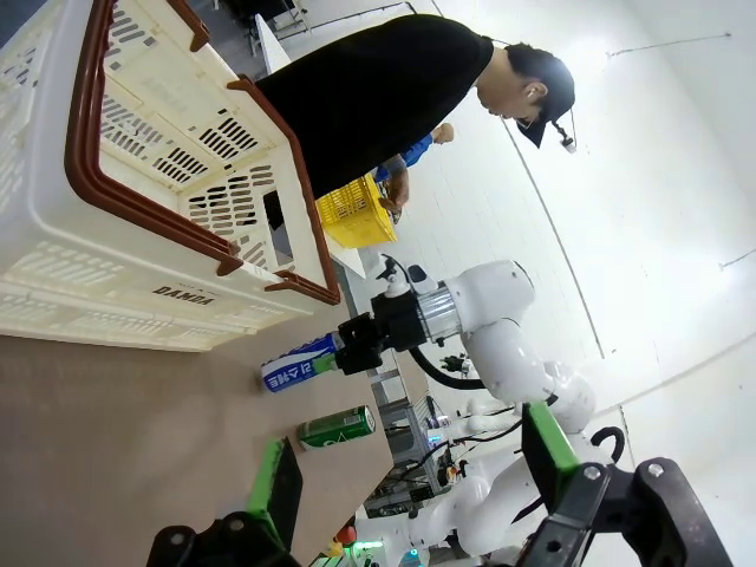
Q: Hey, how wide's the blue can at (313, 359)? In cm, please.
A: 4.5 cm
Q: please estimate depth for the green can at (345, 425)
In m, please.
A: 0.689 m
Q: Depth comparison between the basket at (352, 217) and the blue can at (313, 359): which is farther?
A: the basket
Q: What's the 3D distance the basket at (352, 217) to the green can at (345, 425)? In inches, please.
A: 40.1 in
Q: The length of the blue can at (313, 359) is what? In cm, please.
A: 13.5 cm
